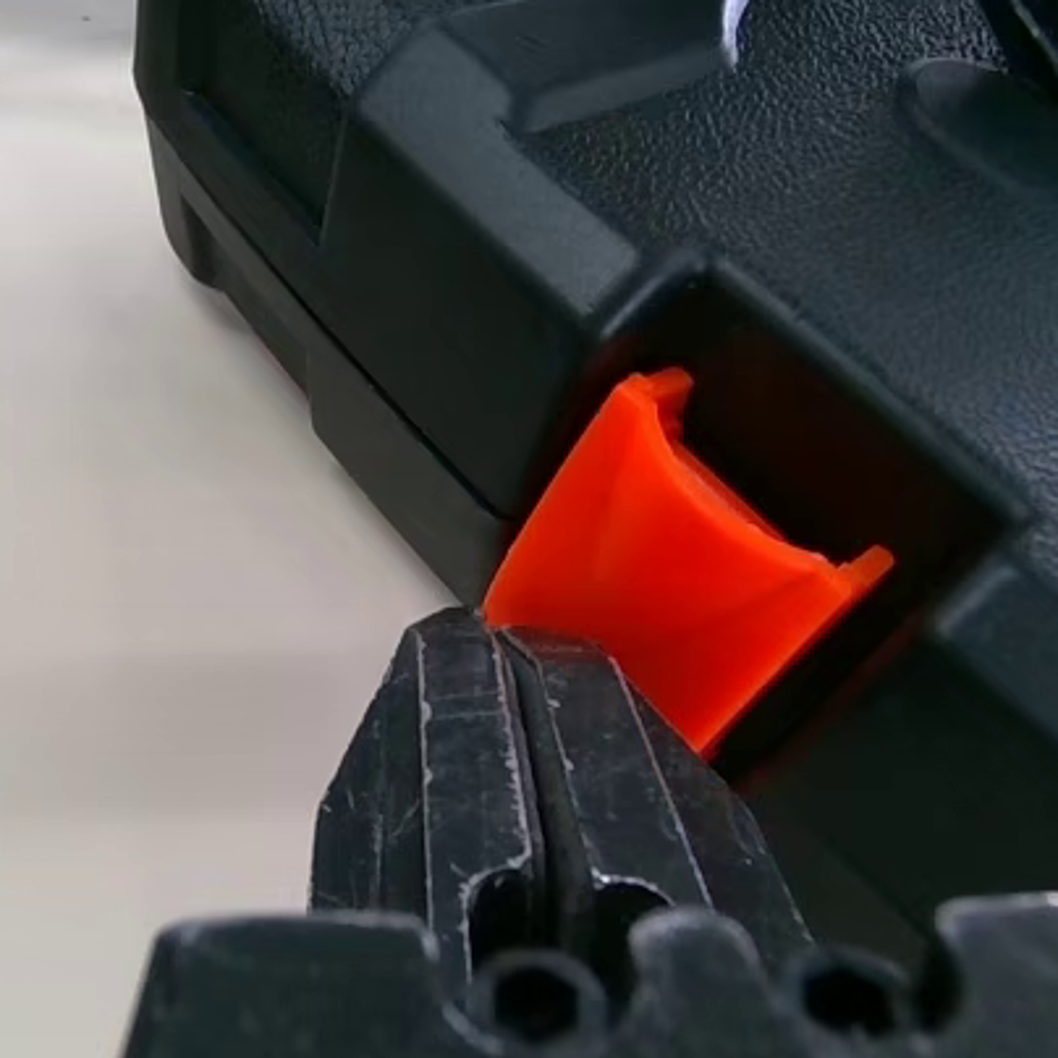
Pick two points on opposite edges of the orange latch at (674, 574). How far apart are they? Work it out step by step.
True size: about 2.6 cm
Edges: (557, 472), (786, 672)
Size in pixels = sqrt((786 - 557)^2 + (672 - 472)^2) = 304 px
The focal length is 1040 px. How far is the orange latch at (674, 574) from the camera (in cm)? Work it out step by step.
Distance from the camera = focal length * true size / size in pixels = 1040 * 2.6 / 304 = 8.9 cm
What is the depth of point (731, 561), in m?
0.081
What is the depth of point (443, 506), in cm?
11.8
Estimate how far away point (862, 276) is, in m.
0.095
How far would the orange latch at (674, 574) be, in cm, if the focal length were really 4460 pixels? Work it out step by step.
Distance from the camera = focal length * true size / size in pixels = 4460 * 2.6 / 304 = 38.1 cm
